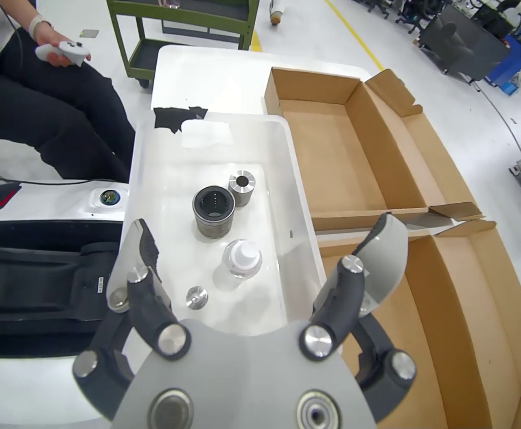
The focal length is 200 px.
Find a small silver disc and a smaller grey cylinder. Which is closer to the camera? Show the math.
Small silver disc: pixel (196, 297), depth ≈ 21.4 cm
Smaller grey cylinder: pixel (242, 187), depth ≈ 27.5 cm
Compare the depths: 21.4 < 27.5
Answer: small silver disc
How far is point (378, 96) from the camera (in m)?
0.44
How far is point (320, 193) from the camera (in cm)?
34.9
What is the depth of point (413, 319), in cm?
28.4
